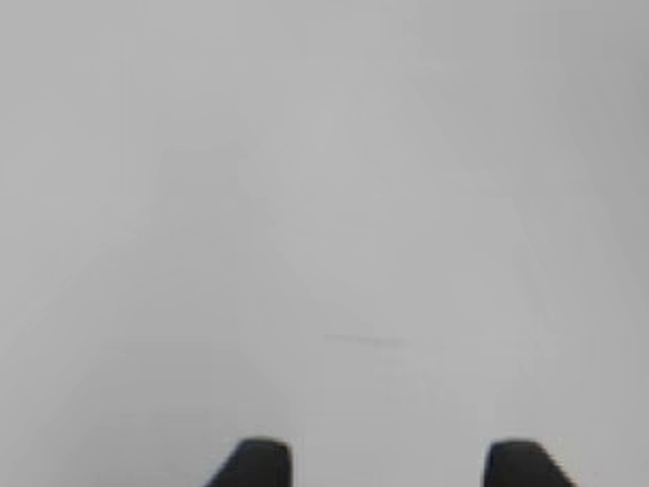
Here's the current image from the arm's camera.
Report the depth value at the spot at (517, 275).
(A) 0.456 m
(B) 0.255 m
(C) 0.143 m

(A) 0.456 m

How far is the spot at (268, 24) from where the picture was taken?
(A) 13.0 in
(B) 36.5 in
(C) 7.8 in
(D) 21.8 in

(D) 21.8 in

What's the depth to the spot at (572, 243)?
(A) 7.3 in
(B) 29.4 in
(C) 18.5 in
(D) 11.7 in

(C) 18.5 in

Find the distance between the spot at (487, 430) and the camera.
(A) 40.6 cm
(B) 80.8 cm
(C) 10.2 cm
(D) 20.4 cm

(A) 40.6 cm

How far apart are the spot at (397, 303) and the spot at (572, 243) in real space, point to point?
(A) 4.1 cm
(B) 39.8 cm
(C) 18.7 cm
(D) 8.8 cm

(D) 8.8 cm

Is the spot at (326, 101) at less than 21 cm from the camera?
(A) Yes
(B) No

(B) No

